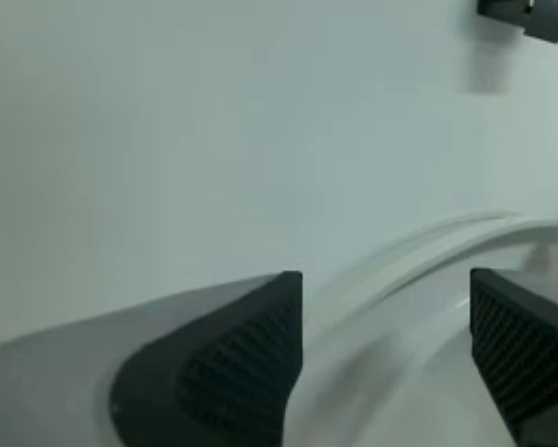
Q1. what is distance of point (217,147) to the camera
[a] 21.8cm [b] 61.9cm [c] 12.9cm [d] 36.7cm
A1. [d]

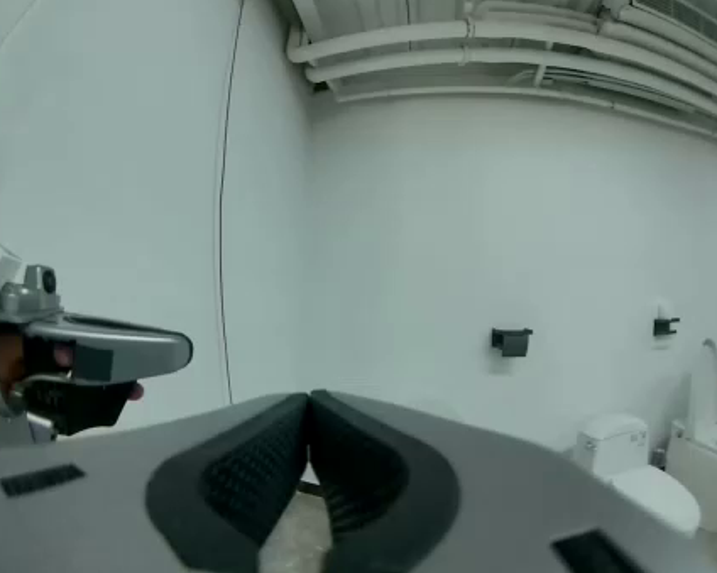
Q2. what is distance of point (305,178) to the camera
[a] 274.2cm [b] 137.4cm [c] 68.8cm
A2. [b]

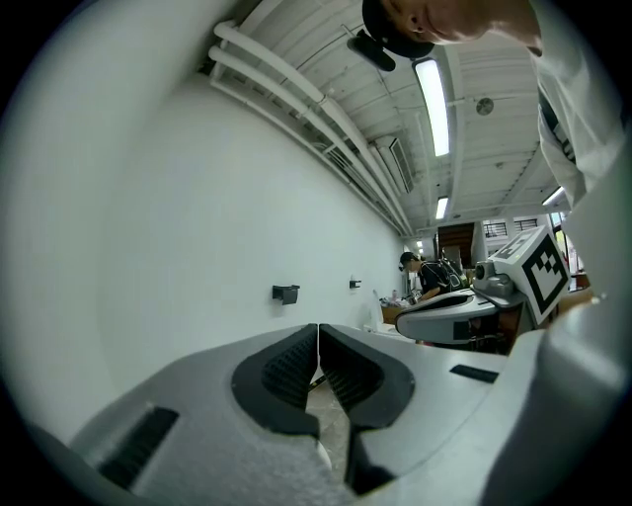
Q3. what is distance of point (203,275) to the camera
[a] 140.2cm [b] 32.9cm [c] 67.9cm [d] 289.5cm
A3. [c]

